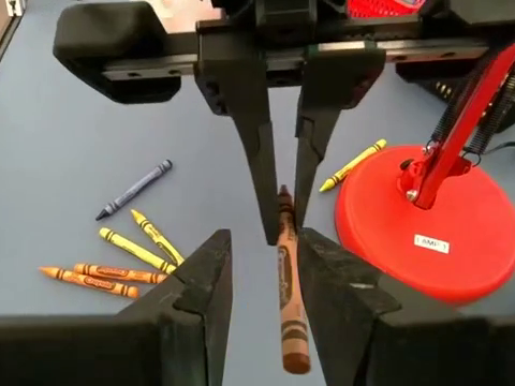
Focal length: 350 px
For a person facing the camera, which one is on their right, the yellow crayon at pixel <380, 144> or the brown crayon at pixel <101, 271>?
the brown crayon
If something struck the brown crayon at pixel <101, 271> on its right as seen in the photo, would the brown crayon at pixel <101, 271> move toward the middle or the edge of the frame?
the edge
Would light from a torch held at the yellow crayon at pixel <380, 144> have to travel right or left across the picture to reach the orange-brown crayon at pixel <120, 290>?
left
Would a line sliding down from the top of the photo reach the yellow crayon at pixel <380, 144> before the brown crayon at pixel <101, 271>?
yes
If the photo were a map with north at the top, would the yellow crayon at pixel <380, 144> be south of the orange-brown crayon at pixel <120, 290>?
no
